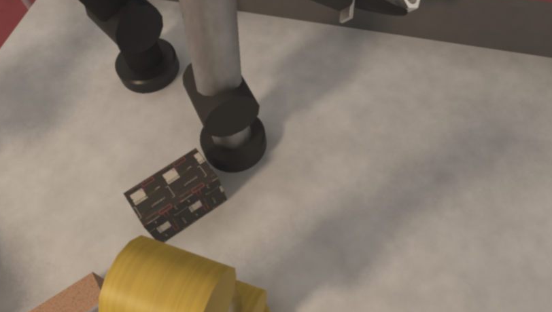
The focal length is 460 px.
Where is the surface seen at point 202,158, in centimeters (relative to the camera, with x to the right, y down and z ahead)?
(-10.9, 0.3, 67.3)

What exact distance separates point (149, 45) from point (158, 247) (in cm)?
51.1

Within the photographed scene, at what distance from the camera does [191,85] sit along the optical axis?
2.073 feet

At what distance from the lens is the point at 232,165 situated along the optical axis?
0.723 m

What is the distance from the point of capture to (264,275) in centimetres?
66.2

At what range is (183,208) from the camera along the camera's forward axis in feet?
2.152

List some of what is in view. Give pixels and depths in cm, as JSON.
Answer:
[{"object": "nut", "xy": [408, 3], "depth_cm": 65.5}, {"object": "box", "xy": [176, 196], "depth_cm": 64.5}]

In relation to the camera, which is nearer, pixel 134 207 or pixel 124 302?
pixel 124 302

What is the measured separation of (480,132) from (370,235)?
0.863 ft

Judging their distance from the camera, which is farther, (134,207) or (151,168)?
(151,168)

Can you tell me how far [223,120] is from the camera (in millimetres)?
624

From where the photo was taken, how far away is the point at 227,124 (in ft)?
2.088

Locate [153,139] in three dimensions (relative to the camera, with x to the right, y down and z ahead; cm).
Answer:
(-21.2, -2.9, 79.1)

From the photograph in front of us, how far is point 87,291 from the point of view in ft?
2.036

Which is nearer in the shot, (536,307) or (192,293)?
(192,293)

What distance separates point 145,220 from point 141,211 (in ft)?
0.052

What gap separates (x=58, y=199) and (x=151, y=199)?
0.207 meters

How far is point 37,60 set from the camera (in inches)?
35.51
